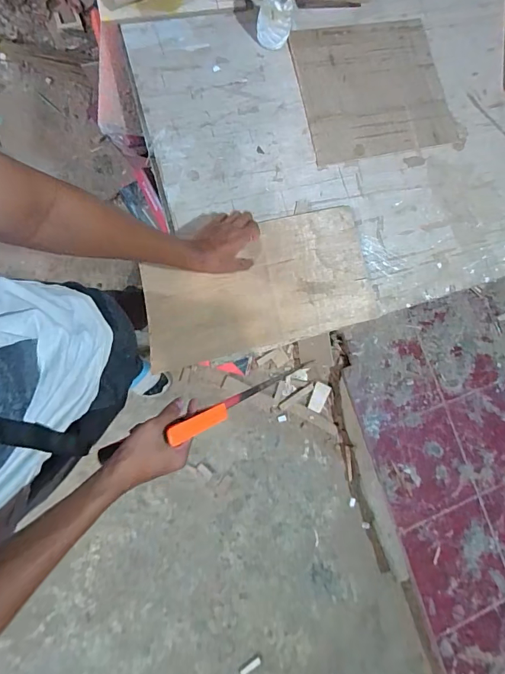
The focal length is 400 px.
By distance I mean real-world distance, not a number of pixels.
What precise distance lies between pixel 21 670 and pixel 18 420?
127.5 centimetres

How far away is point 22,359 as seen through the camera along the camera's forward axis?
446 millimetres

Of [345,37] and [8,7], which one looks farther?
[8,7]

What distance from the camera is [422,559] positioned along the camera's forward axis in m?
1.336

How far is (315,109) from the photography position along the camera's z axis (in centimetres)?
72.0

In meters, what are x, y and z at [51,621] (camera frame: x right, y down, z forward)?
(-0.561, 0.769, 1.358)

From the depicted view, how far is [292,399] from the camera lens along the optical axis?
55.68 inches

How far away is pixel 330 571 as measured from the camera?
1.431 m

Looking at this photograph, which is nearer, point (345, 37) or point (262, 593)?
point (345, 37)

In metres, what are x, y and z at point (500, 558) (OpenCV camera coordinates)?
(0.778, 0.652, 1.346)

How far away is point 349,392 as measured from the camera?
4.439 ft

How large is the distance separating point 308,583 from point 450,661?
0.436 metres

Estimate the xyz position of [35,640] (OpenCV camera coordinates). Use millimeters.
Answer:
(-596, 810, 1352)

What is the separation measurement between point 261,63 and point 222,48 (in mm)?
84

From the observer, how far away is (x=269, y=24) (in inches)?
25.09

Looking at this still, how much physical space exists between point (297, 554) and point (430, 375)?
0.714m

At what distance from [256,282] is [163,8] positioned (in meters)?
0.575

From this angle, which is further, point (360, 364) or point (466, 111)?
point (360, 364)

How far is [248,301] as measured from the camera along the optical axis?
714mm

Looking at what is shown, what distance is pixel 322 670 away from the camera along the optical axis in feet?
4.618

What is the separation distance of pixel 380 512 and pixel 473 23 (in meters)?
1.379
